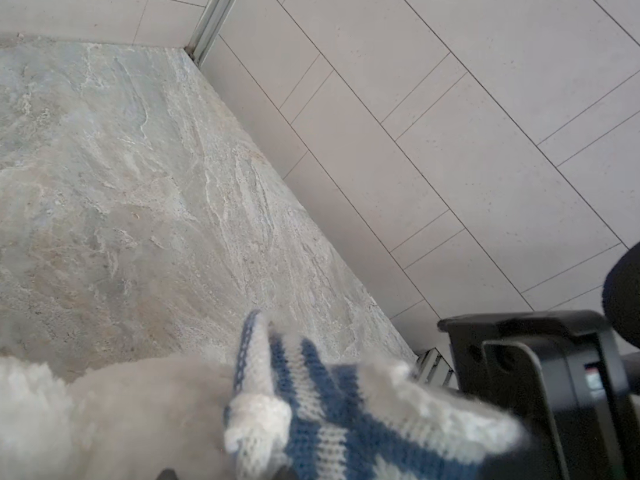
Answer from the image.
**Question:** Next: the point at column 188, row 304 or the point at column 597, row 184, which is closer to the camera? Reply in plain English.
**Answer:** The nearer one is the point at column 188, row 304.

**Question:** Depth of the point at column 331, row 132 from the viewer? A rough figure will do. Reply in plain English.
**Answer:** About 75 centimetres from the camera.

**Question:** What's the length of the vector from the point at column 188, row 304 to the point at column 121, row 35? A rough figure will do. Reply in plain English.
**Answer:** Around 50 centimetres, point to point.

